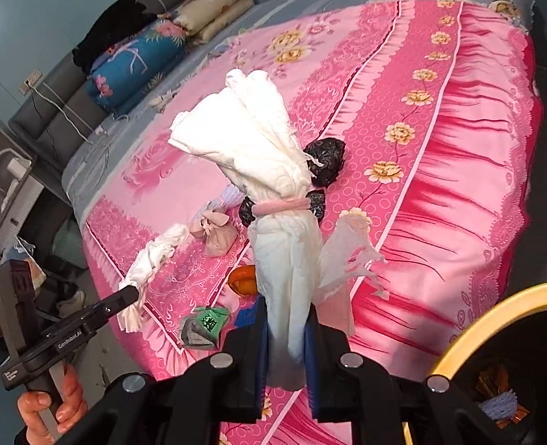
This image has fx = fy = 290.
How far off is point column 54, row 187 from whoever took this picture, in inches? 54.3in
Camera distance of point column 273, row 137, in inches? 4.8in
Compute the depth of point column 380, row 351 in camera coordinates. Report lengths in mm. 258mm
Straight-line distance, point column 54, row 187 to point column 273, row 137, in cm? 187.2cm
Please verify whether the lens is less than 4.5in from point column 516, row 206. no
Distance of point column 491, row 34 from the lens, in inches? 14.9in
